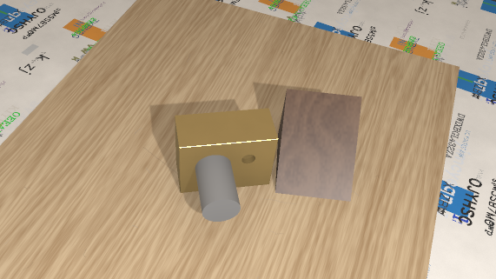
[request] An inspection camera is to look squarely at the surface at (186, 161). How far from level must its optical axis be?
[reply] 0°
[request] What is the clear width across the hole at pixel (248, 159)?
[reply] 0.012 m
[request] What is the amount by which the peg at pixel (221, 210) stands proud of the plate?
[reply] 0.048 m
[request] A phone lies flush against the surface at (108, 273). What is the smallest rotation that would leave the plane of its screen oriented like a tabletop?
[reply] 0°
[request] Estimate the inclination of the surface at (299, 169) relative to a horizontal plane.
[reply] 39°
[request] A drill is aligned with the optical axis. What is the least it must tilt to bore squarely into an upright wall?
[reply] 48°
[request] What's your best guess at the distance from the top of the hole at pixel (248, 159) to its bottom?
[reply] 0.006 m
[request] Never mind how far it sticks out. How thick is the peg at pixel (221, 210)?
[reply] 0.033 m
